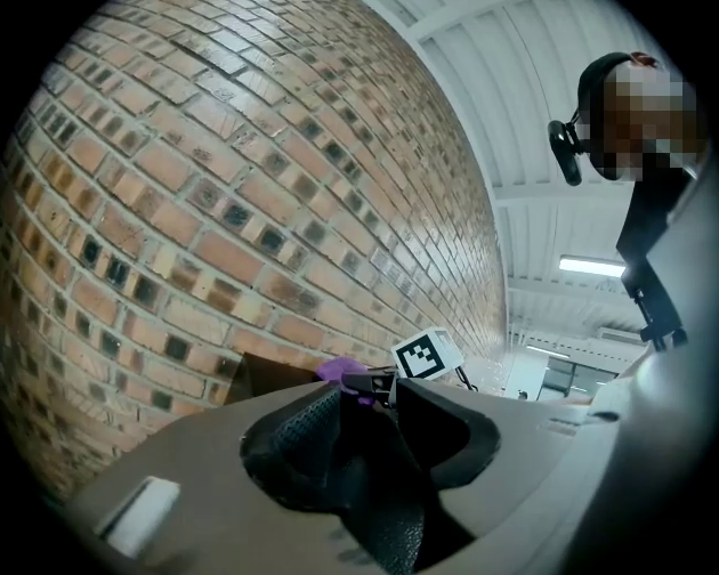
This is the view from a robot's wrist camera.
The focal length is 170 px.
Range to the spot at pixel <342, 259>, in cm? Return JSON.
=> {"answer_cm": 37.9}
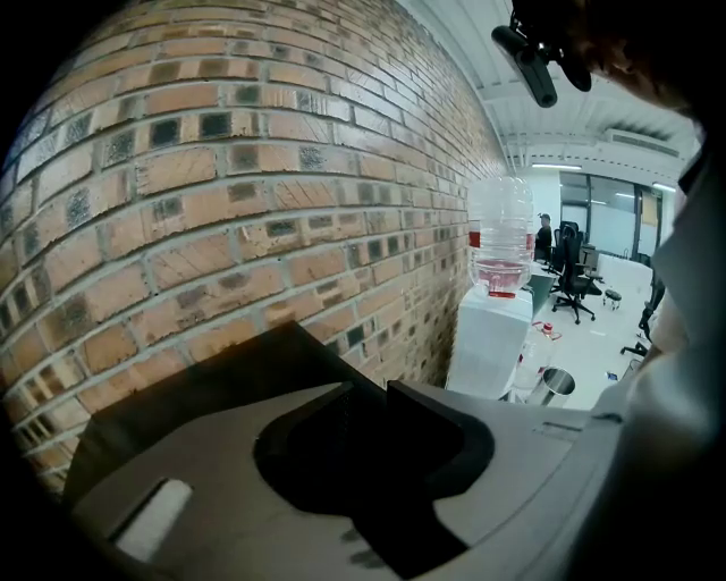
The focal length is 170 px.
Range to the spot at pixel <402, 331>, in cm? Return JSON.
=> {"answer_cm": 53.4}
